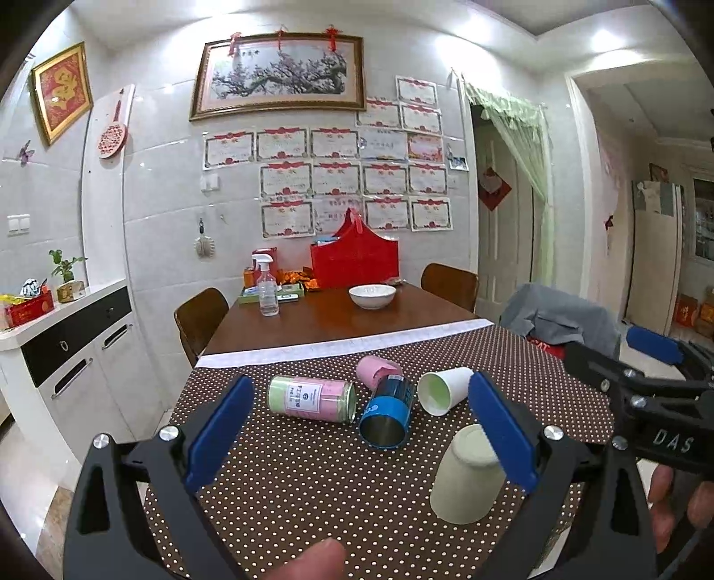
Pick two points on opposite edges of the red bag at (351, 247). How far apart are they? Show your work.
Actual size ≈ 43.1 cm
Opposite edges: (310, 252), (398, 242)
Size in pixels = √((398 − 310)² + (252 − 242)²) = 89 px
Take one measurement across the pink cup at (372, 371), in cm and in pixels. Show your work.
Actual size ≈ 6.6 cm
Opposite edges: (359, 379), (390, 361)
Size in pixels = √((390 − 359)² + (379 − 361)²) = 36 px
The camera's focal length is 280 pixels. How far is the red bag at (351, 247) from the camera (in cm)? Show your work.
Distance = focal length × actual size / size in pixels = 280 × 43.1 / 89 = 135.6 cm
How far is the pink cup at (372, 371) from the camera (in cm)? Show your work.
Distance = focal length × actual size / size in pixels = 280 × 6.6 / 36 = 51.3 cm
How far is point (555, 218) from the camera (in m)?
1.895
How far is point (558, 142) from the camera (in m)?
1.627
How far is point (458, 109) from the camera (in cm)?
144.0
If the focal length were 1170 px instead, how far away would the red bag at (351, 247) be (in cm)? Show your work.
Distance = focal length × actual size / size in pixels = 1170 × 43.1 / 89 = 566.6 cm
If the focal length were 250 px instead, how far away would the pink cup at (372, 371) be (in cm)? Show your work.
Distance = focal length × actual size / size in pixels = 250 × 6.6 / 36 = 45.8 cm
